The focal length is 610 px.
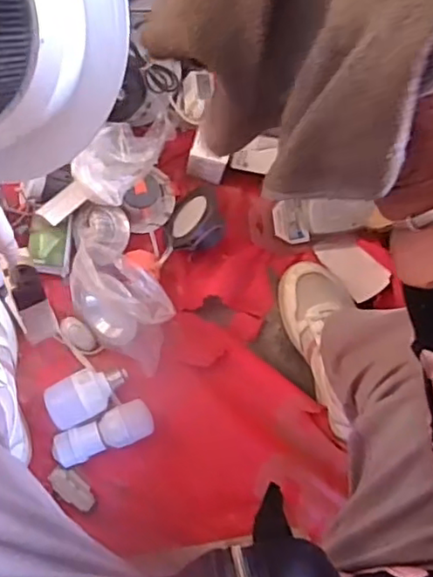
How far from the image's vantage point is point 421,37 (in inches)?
8.51

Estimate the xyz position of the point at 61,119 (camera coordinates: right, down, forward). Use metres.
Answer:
(-0.067, -0.073, 0.251)

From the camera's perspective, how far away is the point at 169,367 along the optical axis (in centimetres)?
81.3

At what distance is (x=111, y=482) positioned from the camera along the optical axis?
2.602 ft

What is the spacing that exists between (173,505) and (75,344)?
24.6cm

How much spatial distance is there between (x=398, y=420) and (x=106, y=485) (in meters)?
0.47

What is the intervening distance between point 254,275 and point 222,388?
164 mm

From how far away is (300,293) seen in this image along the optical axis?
2.700ft

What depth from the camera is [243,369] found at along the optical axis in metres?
0.82

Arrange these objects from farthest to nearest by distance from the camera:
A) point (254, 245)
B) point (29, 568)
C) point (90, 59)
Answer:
point (254, 245) > point (29, 568) > point (90, 59)

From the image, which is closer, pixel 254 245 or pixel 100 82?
pixel 100 82

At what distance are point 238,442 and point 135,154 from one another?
1.307 feet

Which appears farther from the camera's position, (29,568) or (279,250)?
(279,250)

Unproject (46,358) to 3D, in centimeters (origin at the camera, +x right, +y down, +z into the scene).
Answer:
(-23.2, 9.3, 80.5)

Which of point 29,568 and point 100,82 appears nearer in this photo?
point 100,82

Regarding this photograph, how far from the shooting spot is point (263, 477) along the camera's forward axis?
0.82 meters

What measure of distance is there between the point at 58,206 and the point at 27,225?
5.7 centimetres

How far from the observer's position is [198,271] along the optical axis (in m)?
0.82

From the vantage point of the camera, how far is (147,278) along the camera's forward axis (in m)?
0.74

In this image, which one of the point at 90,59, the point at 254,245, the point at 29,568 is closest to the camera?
the point at 90,59

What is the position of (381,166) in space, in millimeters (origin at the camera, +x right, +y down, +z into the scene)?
(69, -54, 272)

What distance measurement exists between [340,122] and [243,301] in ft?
1.98

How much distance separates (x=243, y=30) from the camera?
0.29m
